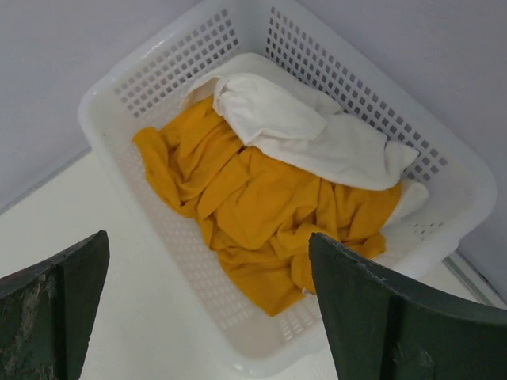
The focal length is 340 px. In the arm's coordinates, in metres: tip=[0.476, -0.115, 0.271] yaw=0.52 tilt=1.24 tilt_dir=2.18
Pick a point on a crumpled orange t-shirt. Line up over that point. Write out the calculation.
Crumpled orange t-shirt: at (253, 206)
Where the gripper would land: (262, 285)
Gap right in the image: about -0.003 m
Gap up in the image: about 0.075 m
Image right, in the arm's axes = (cos(yaw), sin(yaw)) = (cos(0.52), sin(0.52)) = (0.868, 0.497)
Image up, in the arm's axes = (-sin(yaw), cos(yaw)) = (-0.497, 0.868)
Move = gap right * image right + gap up * image up = -0.003 * (0.868, 0.497) + 0.075 * (-0.497, 0.868) = (-0.040, 0.064) m
New position = tip + move = (0.476, -0.115) + (-0.040, 0.064) = (0.436, -0.051) m
Distance to move = sqrt((-0.040)^2 + 0.064^2) = 0.075 m
Lined up before the move (within 0.02 m)? 0.075 >= 0.02, so no
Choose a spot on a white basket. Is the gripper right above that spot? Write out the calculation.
White basket: at (143, 75)
Where the gripper would land: (262, 285)
Gap right in the image: about -0.122 m
Gap up in the image: about 0.235 m
Image right, in the arm's axes = (cos(yaw), sin(yaw)) = (cos(0.52), sin(0.52)) = (0.868, 0.497)
Image up, in the arm's axes = (-sin(yaw), cos(yaw)) = (-0.497, 0.868)
Move = gap right * image right + gap up * image up = -0.122 * (0.868, 0.497) + 0.235 * (-0.497, 0.868) = (-0.223, 0.143) m
New position = tip + move = (0.476, -0.115) + (-0.223, 0.143) = (0.253, 0.028) m
Distance to move = sqrt((-0.223)^2 + 0.143^2) = 0.265 m
Lined up (within 0.02 m)? 0.265 >= 0.02, so no
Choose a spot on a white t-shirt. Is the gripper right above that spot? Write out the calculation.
White t-shirt: at (301, 131)
Where the gripper would land: (262, 285)
Gap right in the image: about 0.049 m
Gap up in the image: about 0.142 m
Image right, in the arm's axes = (cos(yaw), sin(yaw)) = (cos(0.52), sin(0.52)) = (0.868, 0.497)
Image up, in the arm's axes = (-sin(yaw), cos(yaw)) = (-0.497, 0.868)
Move = gap right * image right + gap up * image up = 0.049 * (0.868, 0.497) + 0.142 * (-0.497, 0.868) = (-0.028, 0.148) m
New position = tip + move = (0.476, -0.115) + (-0.028, 0.148) = (0.448, 0.033) m
Distance to move = sqrt((-0.028)^2 + 0.148^2) = 0.151 m
Lined up (within 0.02 m)? 0.151 >= 0.02, so no
